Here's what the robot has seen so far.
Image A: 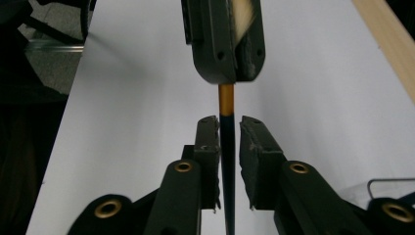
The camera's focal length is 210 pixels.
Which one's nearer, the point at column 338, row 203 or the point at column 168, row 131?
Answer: The point at column 338, row 203
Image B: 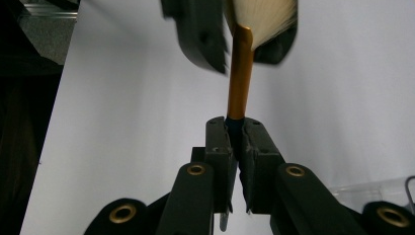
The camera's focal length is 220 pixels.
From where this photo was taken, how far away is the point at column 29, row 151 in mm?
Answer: 360 millimetres
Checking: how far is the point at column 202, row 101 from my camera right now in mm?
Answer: 267 millimetres
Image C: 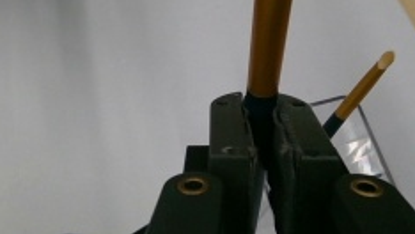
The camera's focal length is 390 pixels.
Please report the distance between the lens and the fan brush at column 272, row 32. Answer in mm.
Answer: 83 millimetres
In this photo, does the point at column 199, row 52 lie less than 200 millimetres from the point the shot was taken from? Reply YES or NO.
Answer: NO
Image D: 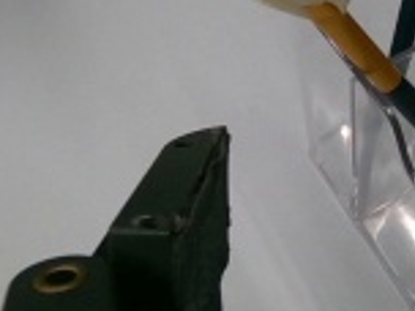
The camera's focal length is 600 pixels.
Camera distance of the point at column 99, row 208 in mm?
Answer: 268 millimetres
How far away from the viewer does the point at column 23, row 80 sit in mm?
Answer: 319 millimetres
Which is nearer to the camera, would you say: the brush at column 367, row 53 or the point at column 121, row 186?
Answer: The brush at column 367, row 53
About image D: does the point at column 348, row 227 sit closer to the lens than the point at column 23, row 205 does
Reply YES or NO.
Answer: YES
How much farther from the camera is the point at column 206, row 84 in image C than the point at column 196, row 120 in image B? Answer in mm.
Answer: 58 millimetres
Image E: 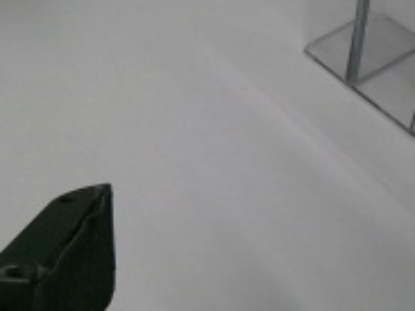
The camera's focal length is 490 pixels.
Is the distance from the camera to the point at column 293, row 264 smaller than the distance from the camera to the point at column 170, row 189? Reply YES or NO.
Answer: YES
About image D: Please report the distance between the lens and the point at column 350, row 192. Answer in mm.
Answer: 224 millimetres
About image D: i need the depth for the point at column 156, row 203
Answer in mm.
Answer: 77 millimetres
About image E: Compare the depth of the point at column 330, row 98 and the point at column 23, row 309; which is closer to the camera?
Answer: The point at column 23, row 309
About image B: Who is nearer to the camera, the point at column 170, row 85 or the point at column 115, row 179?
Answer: The point at column 115, row 179
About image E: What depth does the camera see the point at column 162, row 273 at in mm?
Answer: 204 millimetres
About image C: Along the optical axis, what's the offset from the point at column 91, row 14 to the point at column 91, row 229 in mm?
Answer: -69 millimetres
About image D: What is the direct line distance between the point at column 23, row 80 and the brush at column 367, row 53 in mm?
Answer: 219 millimetres
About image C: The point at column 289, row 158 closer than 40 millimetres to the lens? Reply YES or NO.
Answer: NO
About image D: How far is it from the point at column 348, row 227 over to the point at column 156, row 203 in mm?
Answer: 173 millimetres
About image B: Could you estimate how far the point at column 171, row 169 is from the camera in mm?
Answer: 237 millimetres
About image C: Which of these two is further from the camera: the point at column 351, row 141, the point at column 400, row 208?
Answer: The point at column 351, row 141
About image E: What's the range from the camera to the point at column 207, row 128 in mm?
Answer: 254 millimetres
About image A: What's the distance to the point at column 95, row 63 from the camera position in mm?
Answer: 333 millimetres
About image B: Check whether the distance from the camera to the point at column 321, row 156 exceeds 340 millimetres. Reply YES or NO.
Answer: NO
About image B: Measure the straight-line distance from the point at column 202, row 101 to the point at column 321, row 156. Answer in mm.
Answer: 148 millimetres
